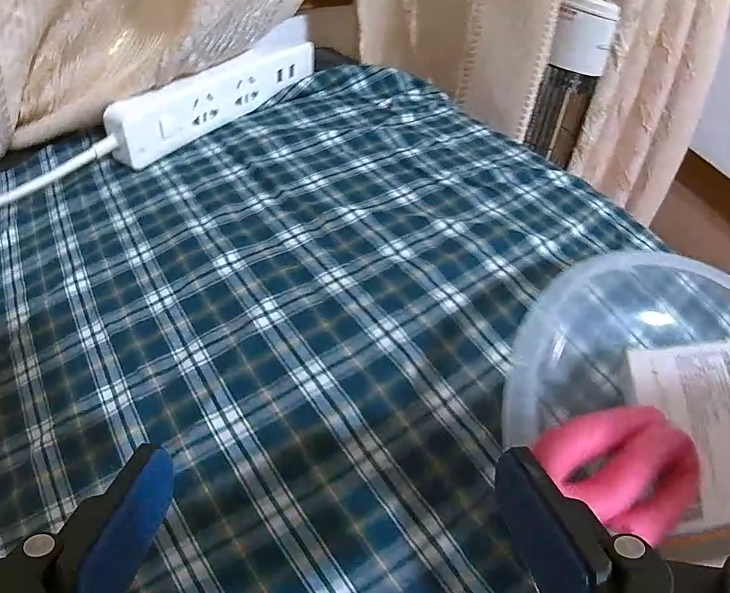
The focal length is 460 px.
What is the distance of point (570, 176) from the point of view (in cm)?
30.2

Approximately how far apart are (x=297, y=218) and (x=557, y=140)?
46.7 centimetres

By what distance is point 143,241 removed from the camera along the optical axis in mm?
231

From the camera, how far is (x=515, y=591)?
0.13 metres

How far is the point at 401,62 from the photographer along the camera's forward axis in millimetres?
473

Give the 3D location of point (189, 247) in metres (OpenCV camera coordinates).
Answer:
(-0.090, -0.026, 0.227)

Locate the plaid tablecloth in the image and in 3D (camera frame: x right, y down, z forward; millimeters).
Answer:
(301, 294), at (-29, -1, 210)

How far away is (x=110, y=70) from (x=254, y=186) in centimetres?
15.8

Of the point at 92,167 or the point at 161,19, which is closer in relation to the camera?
the point at 161,19

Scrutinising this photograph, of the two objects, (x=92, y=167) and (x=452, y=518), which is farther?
(x=92, y=167)

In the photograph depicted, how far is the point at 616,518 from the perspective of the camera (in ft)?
0.36

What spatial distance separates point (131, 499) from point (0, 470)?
11.6cm

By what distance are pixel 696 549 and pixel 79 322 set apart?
27.1 centimetres

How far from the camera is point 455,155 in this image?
0.31 m

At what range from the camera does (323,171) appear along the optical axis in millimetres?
282

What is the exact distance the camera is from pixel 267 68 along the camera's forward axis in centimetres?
32.8

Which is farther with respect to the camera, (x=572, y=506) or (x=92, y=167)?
(x=92, y=167)

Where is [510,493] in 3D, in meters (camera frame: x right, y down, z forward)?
(0.035, 0.046, 0.100)
